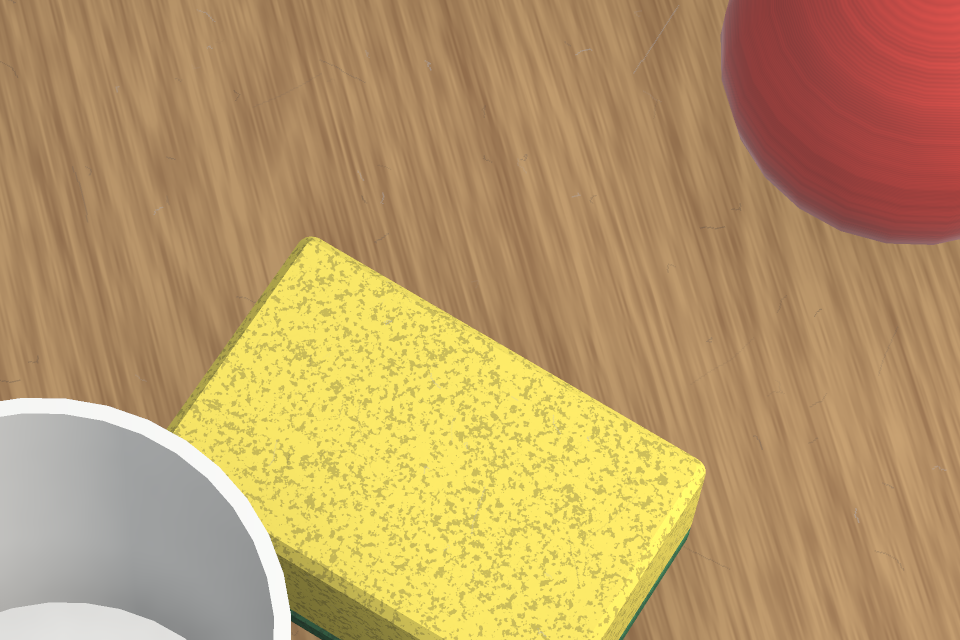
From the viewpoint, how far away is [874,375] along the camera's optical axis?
0.837m

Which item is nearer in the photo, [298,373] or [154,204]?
[298,373]

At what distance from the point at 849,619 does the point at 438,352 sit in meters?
0.102

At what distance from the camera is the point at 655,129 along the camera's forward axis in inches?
33.79

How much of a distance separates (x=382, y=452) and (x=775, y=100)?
0.352ft

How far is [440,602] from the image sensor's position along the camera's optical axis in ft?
2.536

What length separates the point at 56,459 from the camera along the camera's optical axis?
0.732 m

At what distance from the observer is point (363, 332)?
79.5 centimetres

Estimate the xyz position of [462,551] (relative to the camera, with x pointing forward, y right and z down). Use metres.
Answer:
(0.777, -0.003, 0.045)

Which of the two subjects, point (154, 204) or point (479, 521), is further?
point (154, 204)

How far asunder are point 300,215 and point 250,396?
69 mm

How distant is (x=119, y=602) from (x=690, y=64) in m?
0.176

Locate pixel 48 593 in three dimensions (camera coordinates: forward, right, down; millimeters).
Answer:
(797, -86, 55)

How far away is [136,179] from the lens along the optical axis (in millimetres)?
847

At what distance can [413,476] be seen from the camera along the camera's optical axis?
78.3cm

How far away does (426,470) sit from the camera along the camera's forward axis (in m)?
0.784
